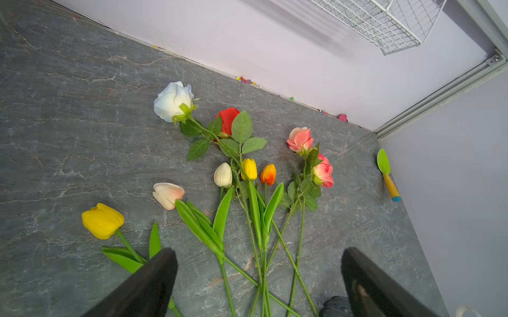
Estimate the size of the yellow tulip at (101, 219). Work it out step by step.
Real size ≈ 4.2 cm
Opposite edges: (90, 209), (115, 231)
Size in the image = √((115 - 90)² + (231 - 209)²) = 33 px
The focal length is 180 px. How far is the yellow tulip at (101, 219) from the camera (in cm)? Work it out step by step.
Distance from the camera = focal length × real size / size in the image = 180 × 4.2 / 33 = 22.9 cm
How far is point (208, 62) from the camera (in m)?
0.506
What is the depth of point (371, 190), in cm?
57.6
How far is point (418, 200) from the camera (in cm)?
61.5
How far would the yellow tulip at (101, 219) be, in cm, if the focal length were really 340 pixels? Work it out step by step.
Distance from the camera = focal length × real size / size in the image = 340 × 4.2 / 33 = 43.3 cm
